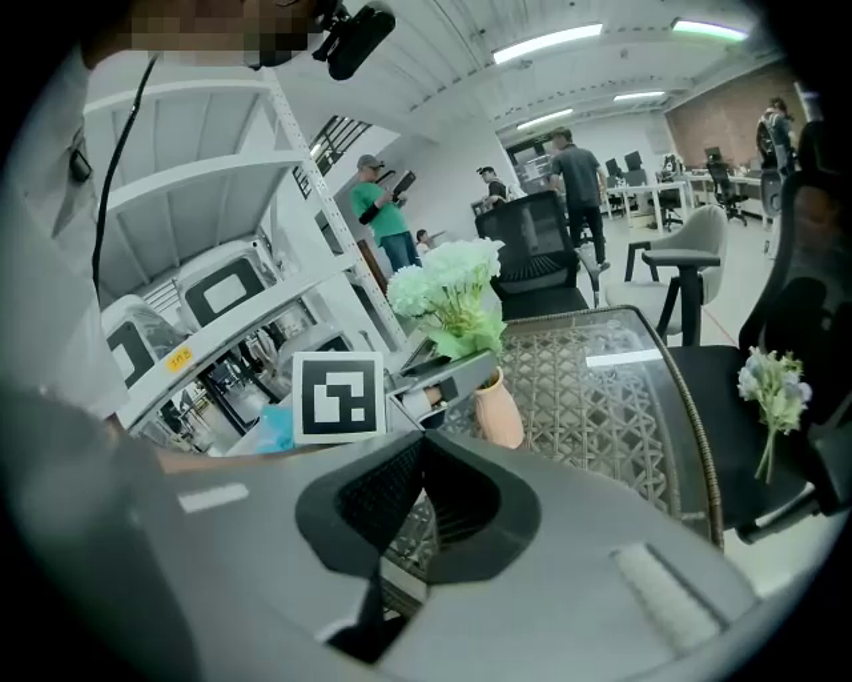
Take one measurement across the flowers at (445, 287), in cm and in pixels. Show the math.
Real span ≈ 12.0 cm
Opposite edges: (444, 244), (448, 355)
Span in pixels = √((448 − 444)² + (355 − 244)²) = 111 px
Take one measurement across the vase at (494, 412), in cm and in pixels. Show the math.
Real span ≈ 5.6 cm
Opposite edges: (475, 420), (516, 403)
Span in pixels = √((516 − 475)² + (420 − 403)²) = 44 px
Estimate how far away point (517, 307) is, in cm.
106.0
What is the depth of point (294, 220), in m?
0.87
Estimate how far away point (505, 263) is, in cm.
105.1
